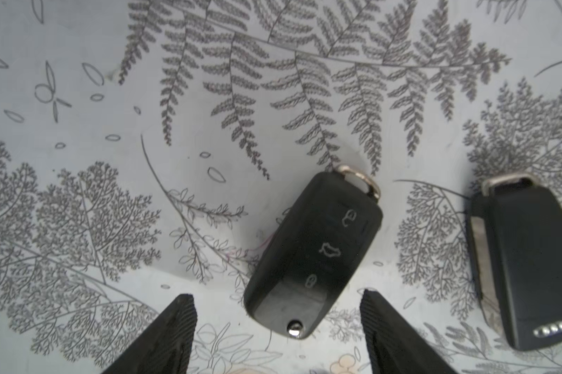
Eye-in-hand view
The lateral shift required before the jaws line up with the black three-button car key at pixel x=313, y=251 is 0.6 in right.
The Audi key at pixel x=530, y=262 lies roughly 3.9 in from the fingertips.
